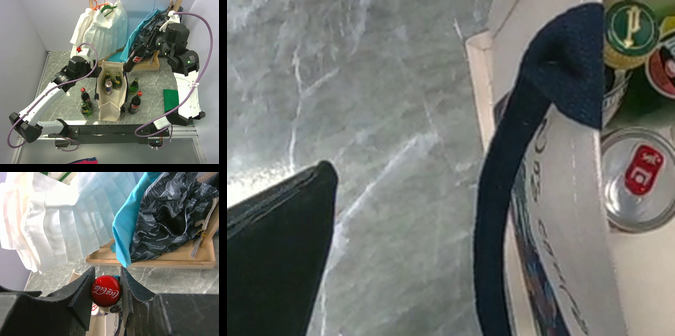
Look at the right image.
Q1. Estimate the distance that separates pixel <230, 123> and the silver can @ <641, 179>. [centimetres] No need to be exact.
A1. About 26 cm apart.

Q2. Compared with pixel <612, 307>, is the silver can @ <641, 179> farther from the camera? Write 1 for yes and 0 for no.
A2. 1

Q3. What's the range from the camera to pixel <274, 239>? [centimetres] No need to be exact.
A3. Maybe 12 cm.

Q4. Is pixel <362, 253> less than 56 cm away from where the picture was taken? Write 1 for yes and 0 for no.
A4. 1

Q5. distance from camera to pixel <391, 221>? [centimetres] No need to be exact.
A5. It's roughly 42 cm from the lens.

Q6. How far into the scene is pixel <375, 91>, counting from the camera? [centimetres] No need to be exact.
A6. Somewhere near 43 cm.

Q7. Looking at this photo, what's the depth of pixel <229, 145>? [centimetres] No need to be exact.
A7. 42 cm from the camera.

